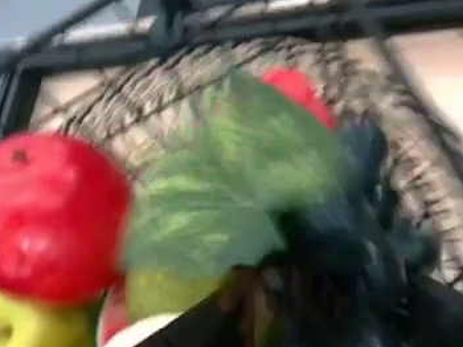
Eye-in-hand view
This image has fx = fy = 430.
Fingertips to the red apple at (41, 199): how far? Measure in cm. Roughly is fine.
Approximately 14 cm
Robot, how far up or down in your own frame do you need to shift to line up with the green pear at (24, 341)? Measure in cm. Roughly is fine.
Down by 8 cm
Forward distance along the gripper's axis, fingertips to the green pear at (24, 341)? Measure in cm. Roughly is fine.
Approximately 9 cm
